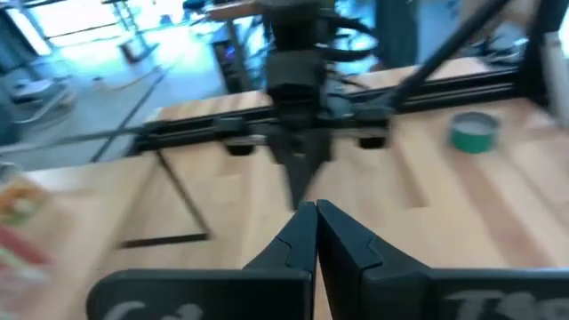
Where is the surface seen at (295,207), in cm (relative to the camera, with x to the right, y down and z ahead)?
(0.8, 4.1, 26.5)

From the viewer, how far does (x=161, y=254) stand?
0.375 m

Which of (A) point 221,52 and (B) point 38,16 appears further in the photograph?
(B) point 38,16

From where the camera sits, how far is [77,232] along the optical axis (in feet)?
0.723

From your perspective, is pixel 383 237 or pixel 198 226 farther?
pixel 198 226

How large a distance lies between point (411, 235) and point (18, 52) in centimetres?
434.5

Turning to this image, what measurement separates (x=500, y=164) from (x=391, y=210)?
16.9 cm

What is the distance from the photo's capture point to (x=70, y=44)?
3597 mm

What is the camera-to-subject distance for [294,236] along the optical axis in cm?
7.5

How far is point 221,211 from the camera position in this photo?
41.5 centimetres

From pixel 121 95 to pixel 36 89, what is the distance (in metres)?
0.981

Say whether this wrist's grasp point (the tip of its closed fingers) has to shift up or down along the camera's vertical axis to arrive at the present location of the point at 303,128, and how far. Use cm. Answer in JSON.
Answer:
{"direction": "up", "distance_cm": 5.2}

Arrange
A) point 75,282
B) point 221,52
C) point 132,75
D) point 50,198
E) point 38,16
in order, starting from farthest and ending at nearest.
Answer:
1. point 38,16
2. point 132,75
3. point 221,52
4. point 50,198
5. point 75,282

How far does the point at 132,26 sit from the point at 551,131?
4.073 meters

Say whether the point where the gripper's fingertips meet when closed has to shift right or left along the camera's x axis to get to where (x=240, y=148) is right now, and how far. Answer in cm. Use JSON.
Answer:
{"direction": "left", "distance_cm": 6.4}

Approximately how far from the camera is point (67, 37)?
3.558 metres

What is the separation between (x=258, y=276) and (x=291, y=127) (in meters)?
0.249

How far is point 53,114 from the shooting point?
265.7 centimetres

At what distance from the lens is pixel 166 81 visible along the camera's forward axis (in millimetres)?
2758

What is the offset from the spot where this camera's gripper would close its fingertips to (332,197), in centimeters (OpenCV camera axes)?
(5.1, 2.9, 28.6)

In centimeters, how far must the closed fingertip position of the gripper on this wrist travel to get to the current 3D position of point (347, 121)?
18.9

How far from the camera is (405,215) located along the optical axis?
0.352 metres

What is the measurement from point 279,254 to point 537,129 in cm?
52.0

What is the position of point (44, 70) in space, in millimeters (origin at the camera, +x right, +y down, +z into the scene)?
(-2827, -1073, 3316)

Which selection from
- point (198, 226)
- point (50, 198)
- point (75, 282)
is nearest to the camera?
point (75, 282)

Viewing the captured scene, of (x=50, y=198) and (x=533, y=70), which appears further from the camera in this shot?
(x=533, y=70)

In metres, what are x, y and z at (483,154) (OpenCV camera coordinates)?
(0.278, -0.012, 0.404)
